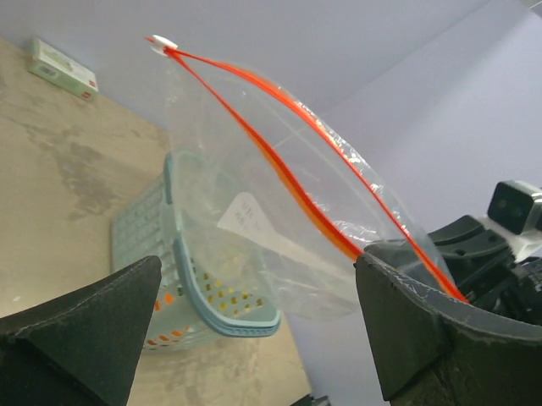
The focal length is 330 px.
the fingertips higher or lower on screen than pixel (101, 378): higher
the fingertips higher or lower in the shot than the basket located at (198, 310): higher
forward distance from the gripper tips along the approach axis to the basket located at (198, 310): 0.08 m
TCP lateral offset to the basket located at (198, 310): 0.08 m to the left
